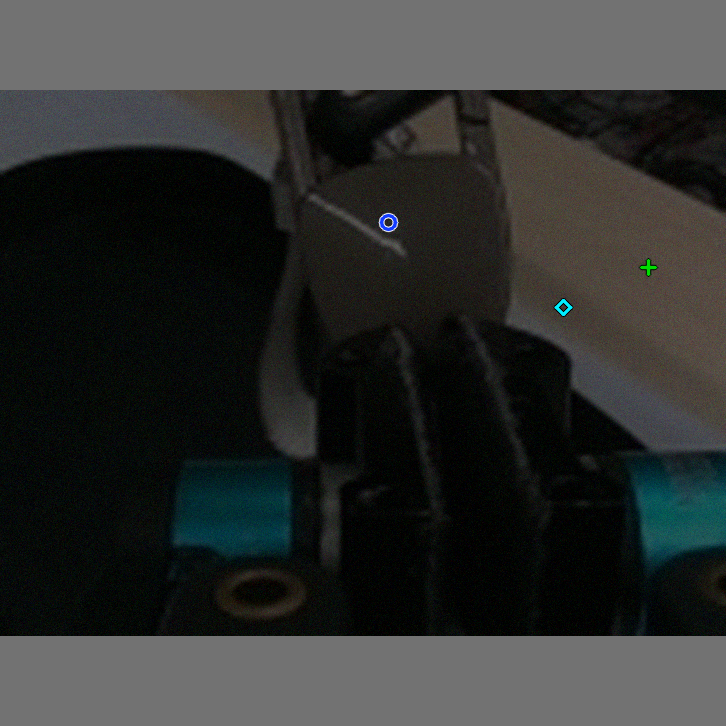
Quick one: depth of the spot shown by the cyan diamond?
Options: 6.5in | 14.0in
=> 14.0in
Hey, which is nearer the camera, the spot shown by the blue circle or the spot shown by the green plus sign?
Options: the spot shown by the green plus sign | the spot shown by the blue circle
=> the spot shown by the blue circle
